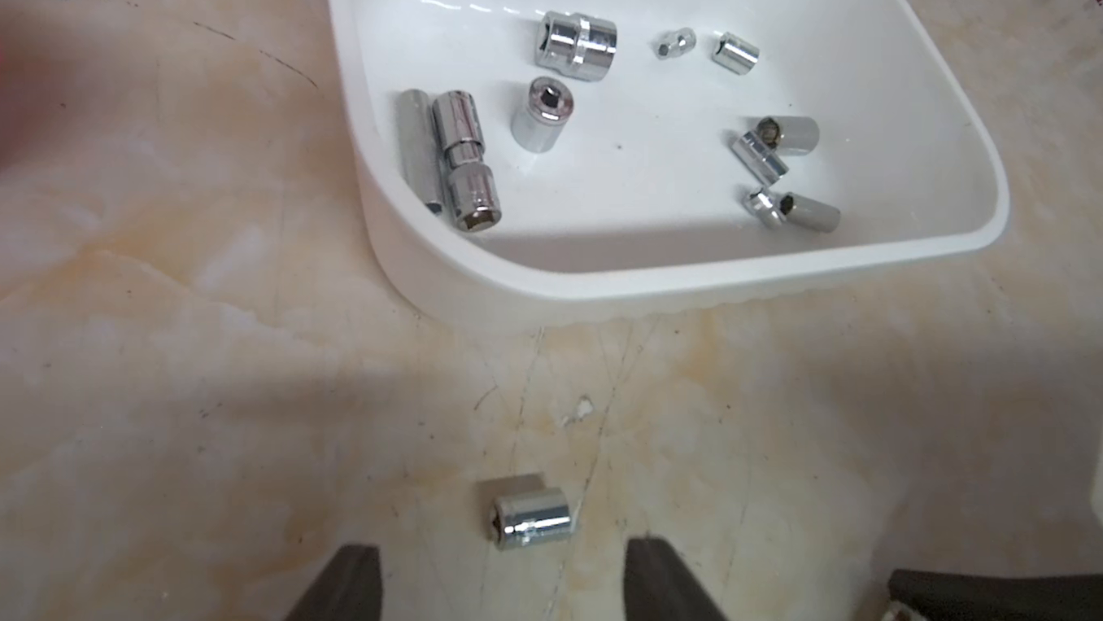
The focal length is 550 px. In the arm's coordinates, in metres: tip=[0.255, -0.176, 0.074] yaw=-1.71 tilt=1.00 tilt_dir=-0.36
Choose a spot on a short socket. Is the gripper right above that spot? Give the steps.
Short socket: at (530, 518)
Where the gripper would land: (422, 570)
Offset right in the picture: about 0.028 m
Offset up in the picture: about 0.012 m
Picture right, in the arm's axes = (cos(yaw), sin(yaw)) = (cos(-1.71), sin(-1.71)) = (-0.139, -0.990)
Picture up, in the arm's axes = (-sin(yaw), cos(yaw)) = (0.990, -0.139)
Move = offset right * picture right + offset up * picture up = 0.028 * (-0.139, -0.990) + 0.012 * (0.990, -0.139) = (0.008, -0.029) m
New position = tip + move = (0.255, -0.176) + (0.008, -0.029) = (0.263, -0.205) m
Distance to move = sqrt(0.008^2 + (-0.029)^2) = 0.030 m
Lined up (within 0.02 m)? 0.030 >= 0.02, so no
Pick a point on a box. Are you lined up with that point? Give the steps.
Box: at (599, 282)
Where the gripper would land: (422, 570)
Offset right in the picture: about 0.024 m
Offset up in the picture: about 0.054 m
Picture right, in the arm's axes = (cos(yaw), sin(yaw)) = (cos(-1.71), sin(-1.71)) = (-0.139, -0.990)
Picture up, in the arm's axes = (-sin(yaw), cos(yaw)) = (0.990, -0.139)
Move = offset right * picture right + offset up * picture up = 0.024 * (-0.139, -0.990) + 0.054 * (0.990, -0.139) = (0.050, -0.031) m
New position = tip + move = (0.255, -0.176) + (0.050, -0.031) = (0.305, -0.207) m
Distance to move = sqrt(0.050^2 + (-0.031)^2) = 0.059 m
Lined up (within 0.02 m)? 0.059 >= 0.02, so no
